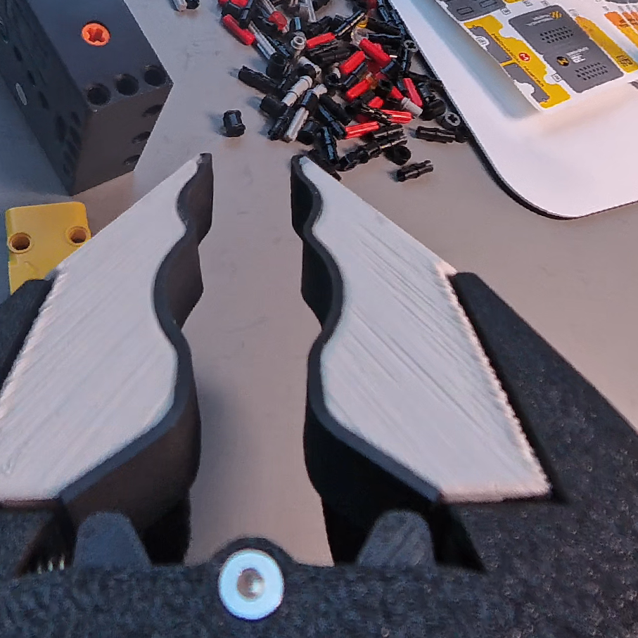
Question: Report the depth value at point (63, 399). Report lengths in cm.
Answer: 7.3

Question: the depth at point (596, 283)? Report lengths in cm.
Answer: 24.1

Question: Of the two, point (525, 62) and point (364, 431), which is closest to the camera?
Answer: point (364, 431)

